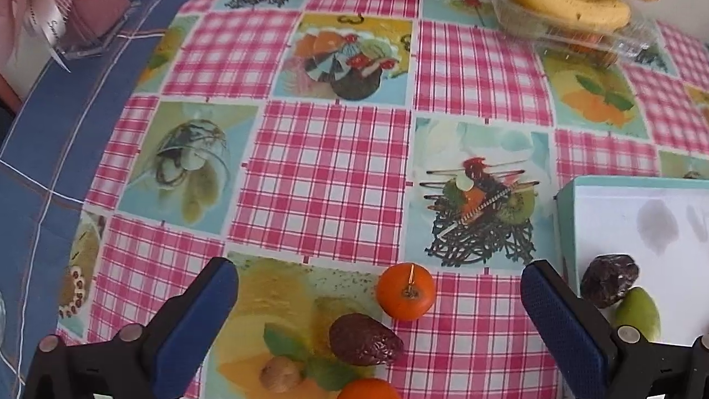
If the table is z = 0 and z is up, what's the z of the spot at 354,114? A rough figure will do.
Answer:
About 0 inches
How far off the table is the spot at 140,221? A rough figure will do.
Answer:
About 0 inches
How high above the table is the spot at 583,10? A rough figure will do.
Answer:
About 2 inches
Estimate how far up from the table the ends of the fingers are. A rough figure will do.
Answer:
About 4 inches
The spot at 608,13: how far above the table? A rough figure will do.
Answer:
About 2 inches
